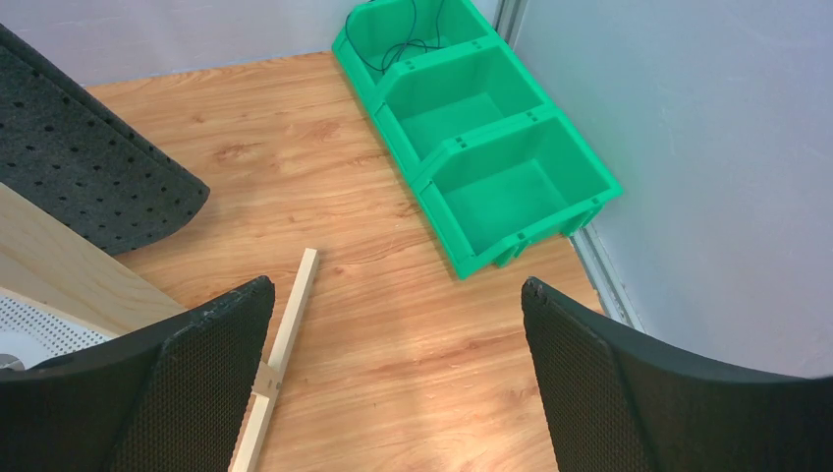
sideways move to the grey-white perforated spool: left: 286 mm
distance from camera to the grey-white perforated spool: 345 mm
